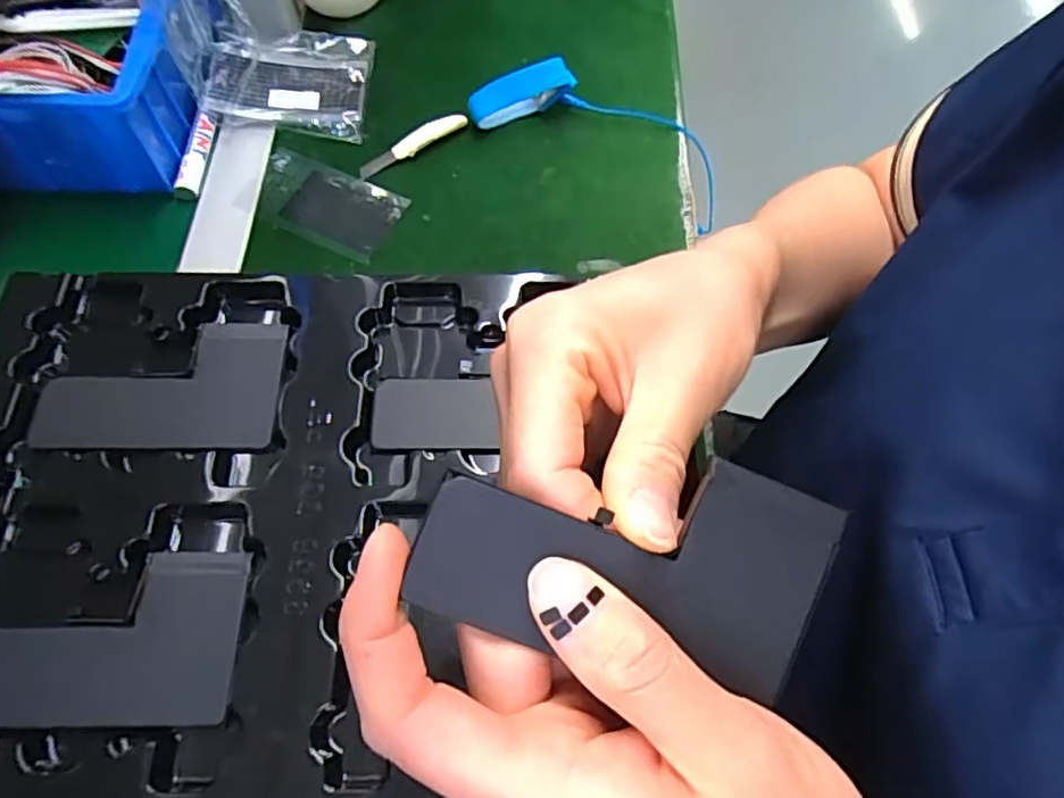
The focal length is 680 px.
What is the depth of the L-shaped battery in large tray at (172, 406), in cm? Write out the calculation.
Opposite edges: (41, 391), (280, 393)
Real span parallel to the image plane ≈ 9.9 cm
Span in the image = √((280 - 41)² + (393 - 391)²) = 239 px
Depth = focal length · real span / span in the image = 680 · 9.9 / 239 = 28.2 cm
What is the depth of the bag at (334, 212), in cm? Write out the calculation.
Opposite edges: (264, 180), (392, 231)
Real span parallel to the image plane ≈ 9.5 cm
Span in the image = √((392 - 264)² + (231 - 180)²) = 138 px
Depth = focal length · real span / span in the image = 680 · 9.5 / 138 = 46.8 cm
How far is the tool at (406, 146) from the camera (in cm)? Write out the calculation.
Opposite edges: (359, 175), (463, 114)
Real span parallel to the image plane ≈ 8.6 cm
Span in the image = √((463 - 359)² + (175 - 114)²) = 121 px
Depth = focal length · real span / span in the image = 680 · 8.6 / 121 = 48.3 cm
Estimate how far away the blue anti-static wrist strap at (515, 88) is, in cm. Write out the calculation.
Opposite edges: (469, 114), (572, 73)
Real span parallel to the image plane ≈ 8.0 cm
Span in the image = √((572 - 469)² + (114 - 73)²) = 111 px
Depth = focal length · real span / span in the image = 680 · 8.0 / 111 = 49.0 cm
